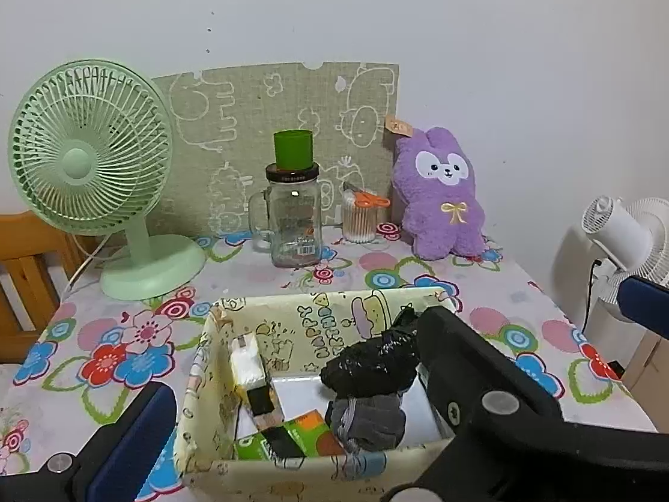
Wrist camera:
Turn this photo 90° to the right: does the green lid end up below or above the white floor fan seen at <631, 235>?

above

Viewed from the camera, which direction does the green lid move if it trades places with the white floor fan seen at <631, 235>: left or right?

right

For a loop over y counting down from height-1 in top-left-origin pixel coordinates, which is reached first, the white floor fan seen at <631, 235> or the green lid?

the white floor fan

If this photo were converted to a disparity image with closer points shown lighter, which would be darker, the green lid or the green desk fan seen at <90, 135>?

the green lid

